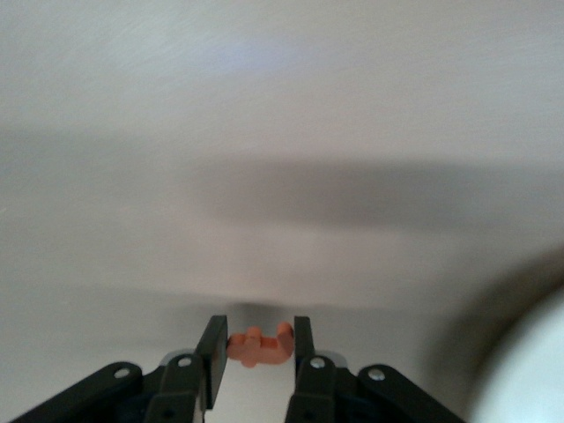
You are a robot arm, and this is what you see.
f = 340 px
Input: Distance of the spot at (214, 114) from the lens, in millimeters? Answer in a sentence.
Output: In camera coordinates, the spot at (214, 114) has a depth of 150mm.
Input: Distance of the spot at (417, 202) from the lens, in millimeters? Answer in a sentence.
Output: In camera coordinates, the spot at (417, 202) has a depth of 158mm.
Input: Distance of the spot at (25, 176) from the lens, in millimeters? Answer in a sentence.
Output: In camera coordinates, the spot at (25, 176) has a depth of 160mm.
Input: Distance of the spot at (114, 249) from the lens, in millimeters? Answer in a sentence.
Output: In camera coordinates, the spot at (114, 249) has a depth of 169mm.
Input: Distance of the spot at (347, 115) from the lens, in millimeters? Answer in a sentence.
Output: In camera coordinates, the spot at (347, 115) has a depth of 149mm.
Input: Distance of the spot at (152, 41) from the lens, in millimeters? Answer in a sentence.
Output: In camera coordinates, the spot at (152, 41) has a depth of 143mm.
